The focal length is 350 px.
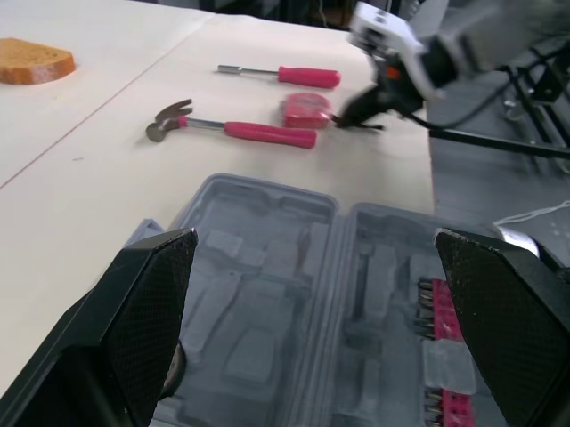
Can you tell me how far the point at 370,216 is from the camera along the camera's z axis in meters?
0.289

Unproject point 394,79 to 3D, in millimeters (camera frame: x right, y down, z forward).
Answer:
(110, -134, 352)

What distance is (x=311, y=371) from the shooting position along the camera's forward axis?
203 millimetres

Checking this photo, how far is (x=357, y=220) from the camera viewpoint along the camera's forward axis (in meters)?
0.287

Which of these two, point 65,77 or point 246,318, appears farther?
point 65,77

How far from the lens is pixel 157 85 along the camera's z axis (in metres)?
0.456

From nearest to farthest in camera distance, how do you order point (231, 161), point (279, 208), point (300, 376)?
point (300, 376)
point (279, 208)
point (231, 161)

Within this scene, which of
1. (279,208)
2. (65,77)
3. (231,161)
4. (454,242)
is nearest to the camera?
(454,242)

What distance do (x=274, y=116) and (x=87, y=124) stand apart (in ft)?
0.692

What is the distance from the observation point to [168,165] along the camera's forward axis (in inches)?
13.53

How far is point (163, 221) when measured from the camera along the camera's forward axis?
0.952ft

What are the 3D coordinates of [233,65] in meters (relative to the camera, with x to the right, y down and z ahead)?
(-0.076, -0.216, 0.514)

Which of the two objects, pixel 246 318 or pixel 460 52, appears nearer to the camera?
pixel 246 318

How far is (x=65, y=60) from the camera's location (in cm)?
44.8

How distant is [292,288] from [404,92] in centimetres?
23.8

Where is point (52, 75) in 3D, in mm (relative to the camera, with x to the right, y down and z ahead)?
(-298, -175, 442)

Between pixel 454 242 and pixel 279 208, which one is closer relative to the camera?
pixel 454 242

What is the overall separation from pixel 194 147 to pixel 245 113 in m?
0.088

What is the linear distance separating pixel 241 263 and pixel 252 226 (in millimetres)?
40

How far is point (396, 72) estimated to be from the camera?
0.349 meters

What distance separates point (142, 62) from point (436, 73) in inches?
15.68

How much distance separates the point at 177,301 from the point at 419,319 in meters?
0.196

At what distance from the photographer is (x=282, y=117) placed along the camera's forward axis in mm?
422
